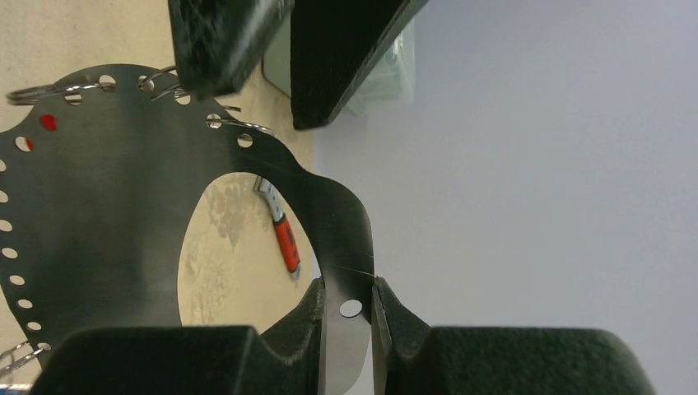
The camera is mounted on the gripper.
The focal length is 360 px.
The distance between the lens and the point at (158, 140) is 9.7 centimetres.
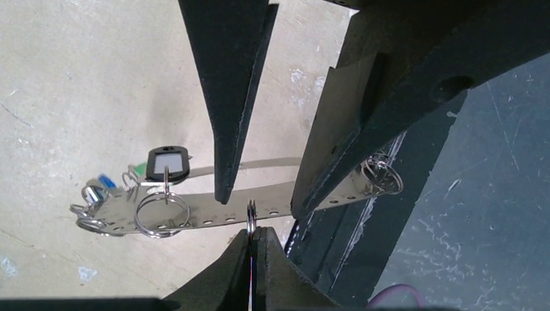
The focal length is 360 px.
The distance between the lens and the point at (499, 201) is 38.4 centimetres.
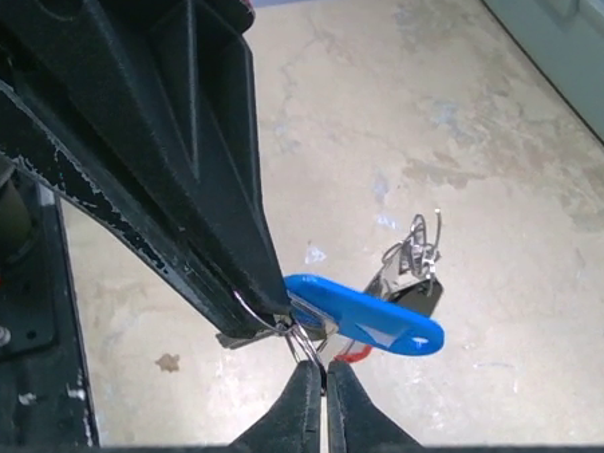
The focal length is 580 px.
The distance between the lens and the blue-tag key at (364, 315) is 14.8 centimetres.
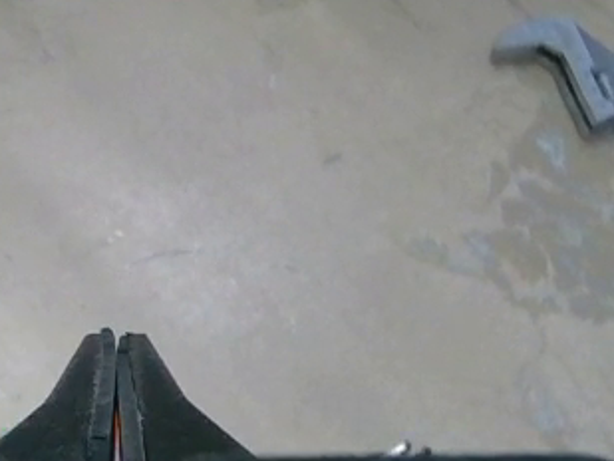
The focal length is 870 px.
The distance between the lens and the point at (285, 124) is 43.1 centimetres.
